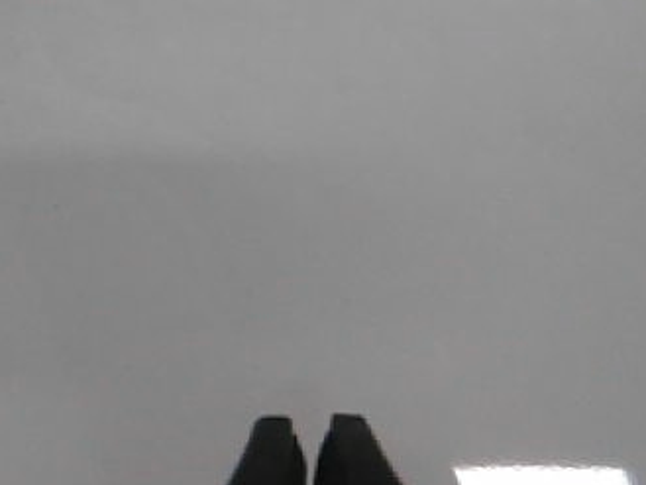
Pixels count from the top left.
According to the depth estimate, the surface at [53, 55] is 0.16 m from the camera.
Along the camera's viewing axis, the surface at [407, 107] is 0.16 m out.
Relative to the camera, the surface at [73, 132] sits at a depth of 0.16 m.
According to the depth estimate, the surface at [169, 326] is 0.15 m from the camera.
